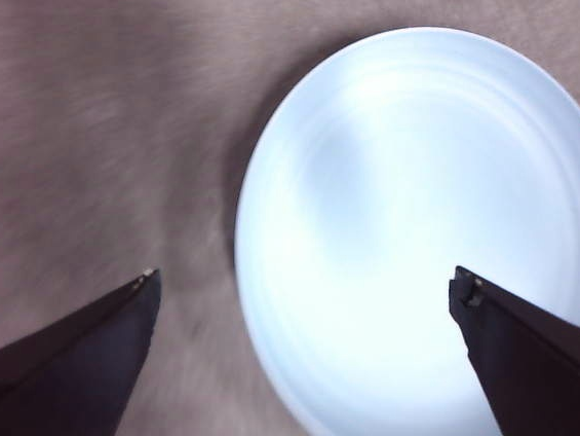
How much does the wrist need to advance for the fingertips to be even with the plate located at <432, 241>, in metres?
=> About 0.103 metres
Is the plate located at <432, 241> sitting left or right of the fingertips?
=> Right
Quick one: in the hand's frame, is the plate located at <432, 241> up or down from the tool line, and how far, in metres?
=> 0.038 metres down
